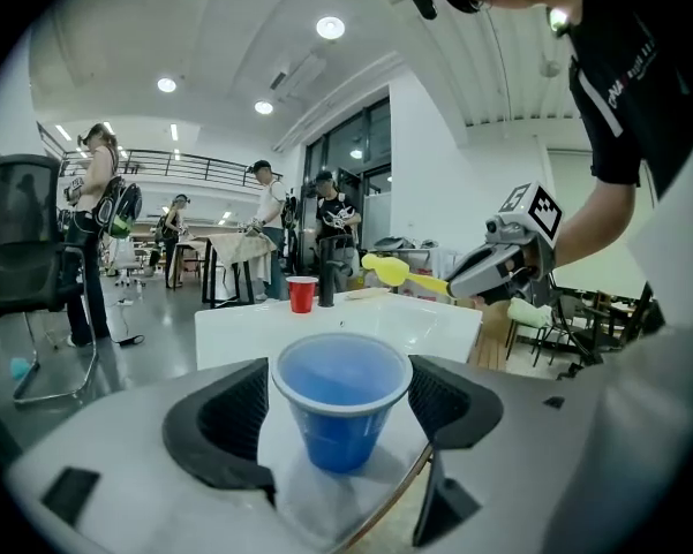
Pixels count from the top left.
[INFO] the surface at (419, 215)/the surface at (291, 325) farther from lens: surface at (419, 215)
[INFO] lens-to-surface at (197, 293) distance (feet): 6.6
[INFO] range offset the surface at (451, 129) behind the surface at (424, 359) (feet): 5.2
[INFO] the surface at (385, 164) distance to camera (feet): 10.1
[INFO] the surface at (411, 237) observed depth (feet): 8.5
